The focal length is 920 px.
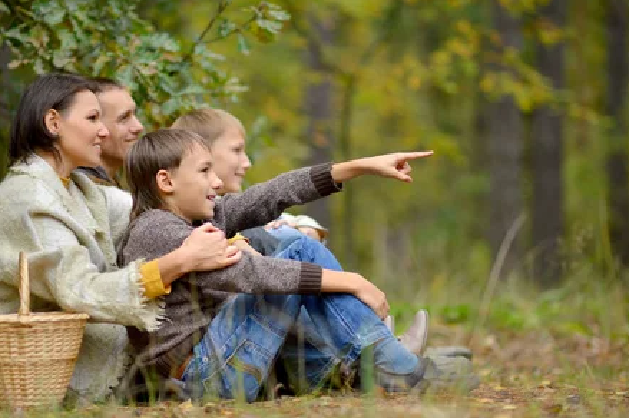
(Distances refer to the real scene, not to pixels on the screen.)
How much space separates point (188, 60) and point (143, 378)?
167 centimetres

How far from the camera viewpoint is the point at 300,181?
3711 millimetres

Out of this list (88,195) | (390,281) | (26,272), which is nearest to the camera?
(26,272)

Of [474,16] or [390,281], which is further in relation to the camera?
[474,16]

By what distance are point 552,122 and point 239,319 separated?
7.10m

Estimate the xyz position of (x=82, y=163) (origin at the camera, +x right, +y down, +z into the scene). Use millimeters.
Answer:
(-914, -178, 3604)

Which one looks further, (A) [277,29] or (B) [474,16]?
(B) [474,16]

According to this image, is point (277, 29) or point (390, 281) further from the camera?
point (390, 281)

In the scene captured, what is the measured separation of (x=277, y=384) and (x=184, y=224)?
77cm

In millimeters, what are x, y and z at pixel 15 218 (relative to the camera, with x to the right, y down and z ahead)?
(-1081, 34, 3301)

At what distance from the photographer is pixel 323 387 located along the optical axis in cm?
367

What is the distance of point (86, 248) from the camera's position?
3.38 meters

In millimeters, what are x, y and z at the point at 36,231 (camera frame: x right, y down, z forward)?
(-994, 79, 3271)

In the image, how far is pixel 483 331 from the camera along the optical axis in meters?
5.67

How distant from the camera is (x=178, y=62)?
14.8ft

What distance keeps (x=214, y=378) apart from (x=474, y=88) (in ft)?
32.8

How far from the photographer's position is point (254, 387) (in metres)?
3.41

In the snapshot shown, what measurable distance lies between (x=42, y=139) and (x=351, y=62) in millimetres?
8570

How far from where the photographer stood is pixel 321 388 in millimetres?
3655

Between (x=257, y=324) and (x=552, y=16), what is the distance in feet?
24.4

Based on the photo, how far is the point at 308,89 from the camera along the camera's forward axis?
32.5 ft

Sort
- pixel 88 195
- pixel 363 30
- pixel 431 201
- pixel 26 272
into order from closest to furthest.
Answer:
1. pixel 26 272
2. pixel 88 195
3. pixel 363 30
4. pixel 431 201

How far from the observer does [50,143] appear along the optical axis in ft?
11.6
